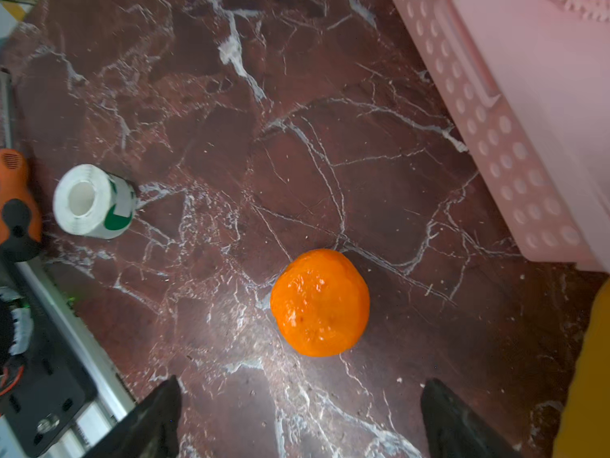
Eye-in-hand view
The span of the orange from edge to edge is 59 millimeters.
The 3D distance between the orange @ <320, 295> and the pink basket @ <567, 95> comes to 210 millimeters.
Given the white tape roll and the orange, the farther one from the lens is the white tape roll.
